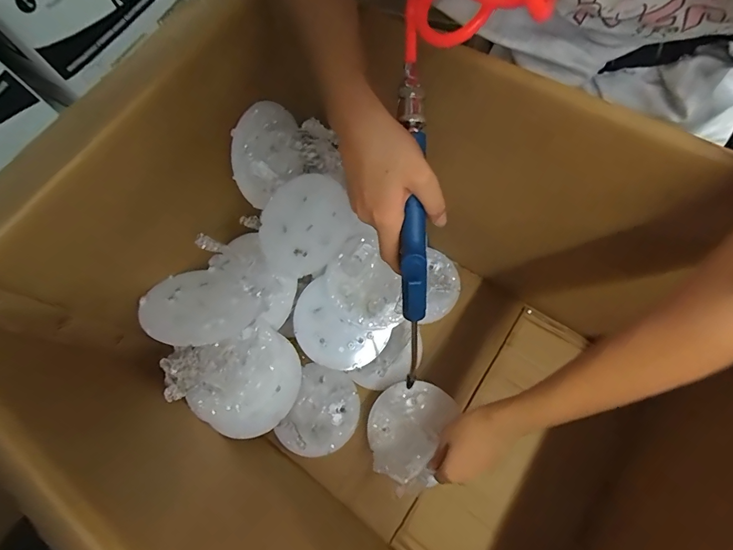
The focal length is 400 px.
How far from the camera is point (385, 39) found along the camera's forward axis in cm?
34.8

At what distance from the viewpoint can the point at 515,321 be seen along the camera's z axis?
2.099 ft

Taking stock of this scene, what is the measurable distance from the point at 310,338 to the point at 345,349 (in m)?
0.050

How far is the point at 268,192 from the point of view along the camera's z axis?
506mm

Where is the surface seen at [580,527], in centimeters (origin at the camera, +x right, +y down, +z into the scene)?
(27.9, 32.7, 53.7)

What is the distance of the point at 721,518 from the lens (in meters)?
0.432

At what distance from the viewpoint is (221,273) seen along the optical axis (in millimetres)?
537

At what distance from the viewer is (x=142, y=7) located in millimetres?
834

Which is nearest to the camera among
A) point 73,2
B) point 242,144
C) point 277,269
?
point 242,144

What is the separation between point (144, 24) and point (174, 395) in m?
0.849

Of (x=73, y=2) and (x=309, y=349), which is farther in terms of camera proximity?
(x=73, y=2)

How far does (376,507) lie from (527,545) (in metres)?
0.211

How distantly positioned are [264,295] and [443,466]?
0.278m

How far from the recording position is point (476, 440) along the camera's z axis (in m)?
0.386

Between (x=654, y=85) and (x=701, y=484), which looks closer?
(x=654, y=85)

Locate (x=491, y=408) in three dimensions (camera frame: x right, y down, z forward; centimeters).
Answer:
(11.8, 12.6, 38.5)

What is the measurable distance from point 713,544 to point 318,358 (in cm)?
46.9

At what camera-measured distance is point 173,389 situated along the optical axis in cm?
43.2

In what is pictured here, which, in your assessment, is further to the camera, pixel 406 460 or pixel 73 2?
pixel 73 2

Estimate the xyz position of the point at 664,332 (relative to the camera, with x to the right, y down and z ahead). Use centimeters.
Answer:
(20.3, 3.9, 27.5)

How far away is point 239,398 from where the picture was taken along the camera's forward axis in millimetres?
491

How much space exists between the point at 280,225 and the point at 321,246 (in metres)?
0.072

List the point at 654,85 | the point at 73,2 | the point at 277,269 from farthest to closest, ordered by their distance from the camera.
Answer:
1. the point at 73,2
2. the point at 277,269
3. the point at 654,85
